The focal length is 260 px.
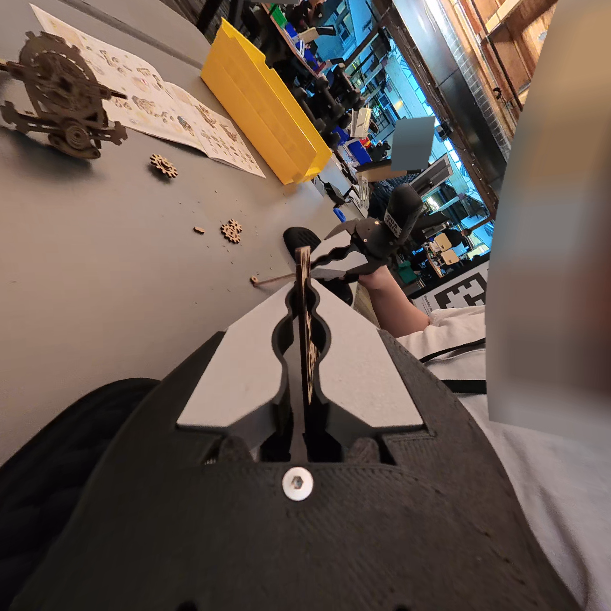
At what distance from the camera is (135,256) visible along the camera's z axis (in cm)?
21.7

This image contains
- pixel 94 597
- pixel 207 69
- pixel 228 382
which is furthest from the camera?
pixel 207 69

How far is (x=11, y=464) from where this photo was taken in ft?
0.37

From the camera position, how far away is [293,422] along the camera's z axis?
25.9 cm

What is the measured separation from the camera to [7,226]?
160 millimetres

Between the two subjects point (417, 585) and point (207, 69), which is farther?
point (207, 69)

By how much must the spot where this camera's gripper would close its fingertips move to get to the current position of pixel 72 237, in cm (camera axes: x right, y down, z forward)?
(-16.9, -3.5, 3.4)

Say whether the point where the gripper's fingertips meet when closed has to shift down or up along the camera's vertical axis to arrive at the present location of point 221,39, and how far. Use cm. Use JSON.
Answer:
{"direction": "up", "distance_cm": 48.3}

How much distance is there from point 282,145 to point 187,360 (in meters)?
0.58

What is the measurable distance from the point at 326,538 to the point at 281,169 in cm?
63.1

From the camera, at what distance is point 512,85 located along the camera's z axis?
4351 mm

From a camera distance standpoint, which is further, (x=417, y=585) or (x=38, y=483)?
(x=38, y=483)

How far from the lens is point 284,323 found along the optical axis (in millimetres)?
101

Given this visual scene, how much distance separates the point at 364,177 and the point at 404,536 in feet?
5.27

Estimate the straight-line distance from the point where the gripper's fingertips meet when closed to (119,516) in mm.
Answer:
123

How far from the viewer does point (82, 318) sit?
0.546ft

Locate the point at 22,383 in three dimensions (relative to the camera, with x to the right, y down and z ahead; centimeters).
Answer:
(-14.6, 4.0, 13.3)

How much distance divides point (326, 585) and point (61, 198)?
10.76 inches

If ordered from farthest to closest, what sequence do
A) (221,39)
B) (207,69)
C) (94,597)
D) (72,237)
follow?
(207,69)
(221,39)
(72,237)
(94,597)

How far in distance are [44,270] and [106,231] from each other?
0.06m

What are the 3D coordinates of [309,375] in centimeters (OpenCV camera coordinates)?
(0.2, 3.9, 14.2)

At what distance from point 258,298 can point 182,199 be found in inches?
5.65

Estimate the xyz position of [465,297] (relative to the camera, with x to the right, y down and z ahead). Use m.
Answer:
(0.518, -0.026, 0.829)

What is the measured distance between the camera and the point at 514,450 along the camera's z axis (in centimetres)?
21.8

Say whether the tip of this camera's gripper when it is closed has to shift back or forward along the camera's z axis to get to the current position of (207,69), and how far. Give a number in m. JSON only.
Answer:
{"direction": "forward", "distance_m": 0.359}

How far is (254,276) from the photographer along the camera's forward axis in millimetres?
333

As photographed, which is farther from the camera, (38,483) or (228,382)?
(38,483)
